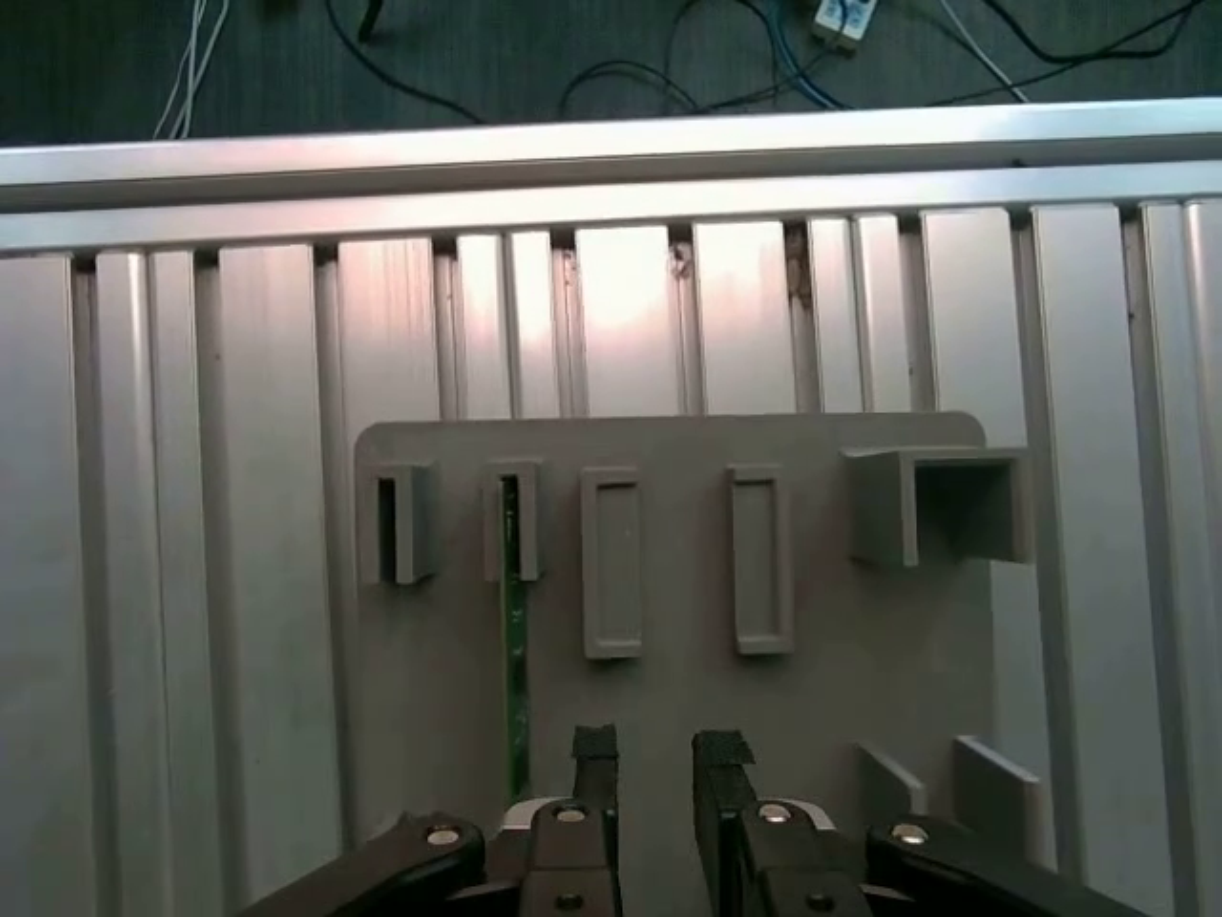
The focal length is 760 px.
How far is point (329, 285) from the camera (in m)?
0.26
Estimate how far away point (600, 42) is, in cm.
111.4
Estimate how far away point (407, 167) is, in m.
0.25
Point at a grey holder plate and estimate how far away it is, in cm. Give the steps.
Position in the image: (701, 600)
Endpoints: (358, 664), (991, 664)
Apparent span = 991 − 358 = 633 px
Physical span ≈ 20.7 cm
Distance = focal length × physical span / apparent span = 760 × 20.7 / 633 = 24.9 cm
